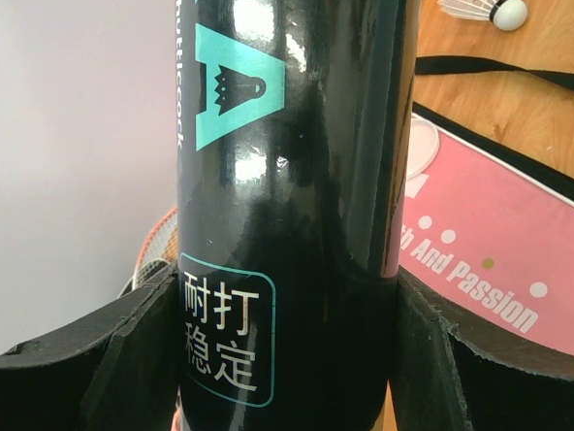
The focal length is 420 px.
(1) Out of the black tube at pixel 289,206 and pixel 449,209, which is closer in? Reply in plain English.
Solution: The black tube at pixel 289,206 is the nearer one.
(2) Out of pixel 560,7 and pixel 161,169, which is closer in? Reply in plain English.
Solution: Pixel 560,7 is the nearer one.
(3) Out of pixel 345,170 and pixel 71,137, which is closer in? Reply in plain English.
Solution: Pixel 345,170 is the nearer one.
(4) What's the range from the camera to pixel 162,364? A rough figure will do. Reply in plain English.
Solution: 0.11 metres.
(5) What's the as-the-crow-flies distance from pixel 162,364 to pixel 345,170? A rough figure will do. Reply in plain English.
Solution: Around 0.07 metres.
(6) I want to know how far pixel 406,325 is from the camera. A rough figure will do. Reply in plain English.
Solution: It's about 0.11 metres away.
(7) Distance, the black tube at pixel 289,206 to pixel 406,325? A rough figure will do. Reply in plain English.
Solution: Estimated: 0.05 metres.
